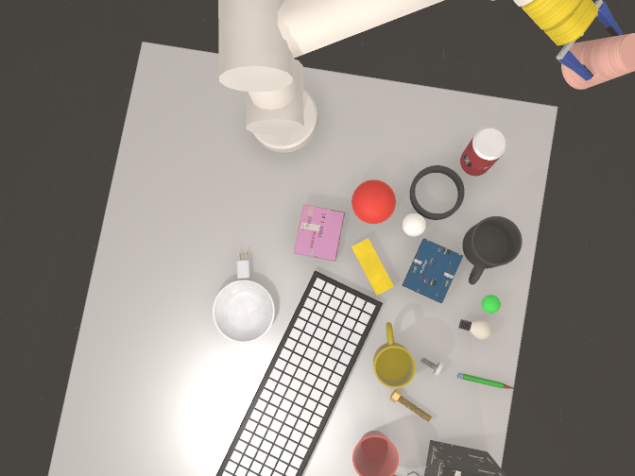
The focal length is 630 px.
dist the block seen at (372,266) to pixel (320,280): 92mm
the cup seen at (608,59) distance from the bulb seen at (477,328): 455mm
which farther the block seen at (372,266) or the cup seen at (608,59): the block
the mug seen at (393,363) distance from lens: 1064mm
camera-to-pixel (599,27) distance: 1826mm
Distance (the mug seen at (393,363), pixel (536,288)): 859mm
